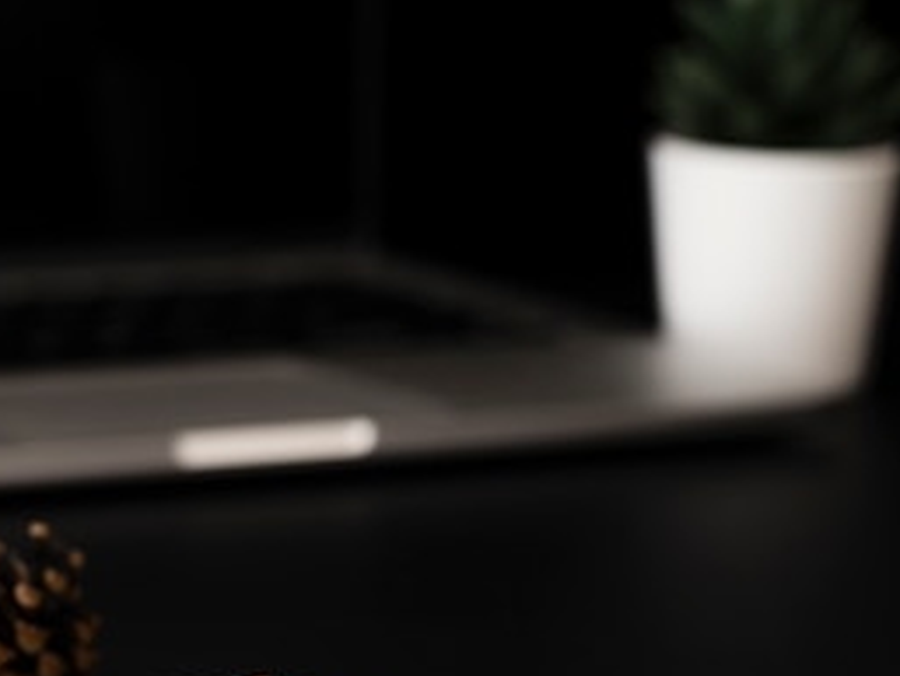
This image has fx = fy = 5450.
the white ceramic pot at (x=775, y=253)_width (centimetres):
6.2
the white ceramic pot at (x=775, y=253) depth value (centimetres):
129.7
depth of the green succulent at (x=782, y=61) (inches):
51.8
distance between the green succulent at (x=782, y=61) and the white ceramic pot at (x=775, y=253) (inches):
2.0
